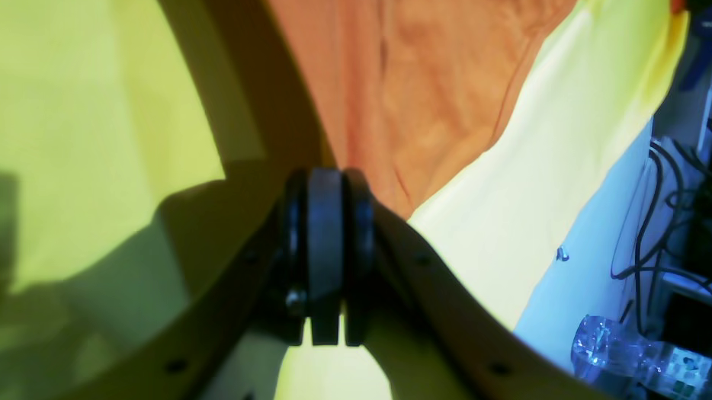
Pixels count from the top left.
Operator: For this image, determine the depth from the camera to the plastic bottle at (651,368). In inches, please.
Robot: 21.0
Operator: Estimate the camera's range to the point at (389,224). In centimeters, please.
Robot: 9.4
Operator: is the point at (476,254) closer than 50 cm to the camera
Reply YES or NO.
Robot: YES
